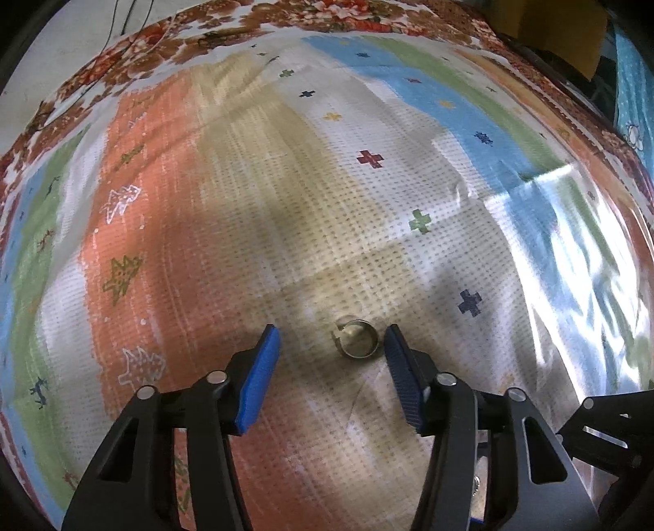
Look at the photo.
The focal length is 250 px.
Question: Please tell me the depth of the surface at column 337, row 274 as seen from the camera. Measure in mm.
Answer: 130 millimetres, roughly.

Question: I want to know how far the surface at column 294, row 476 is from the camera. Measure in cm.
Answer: Estimated at 9.1 centimetres.

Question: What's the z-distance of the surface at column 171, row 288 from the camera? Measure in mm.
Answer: 124 millimetres, roughly.

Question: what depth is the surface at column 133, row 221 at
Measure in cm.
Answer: 14.0 centimetres.

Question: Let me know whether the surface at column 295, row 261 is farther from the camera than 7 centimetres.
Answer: yes

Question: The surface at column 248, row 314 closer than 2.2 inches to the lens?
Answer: no

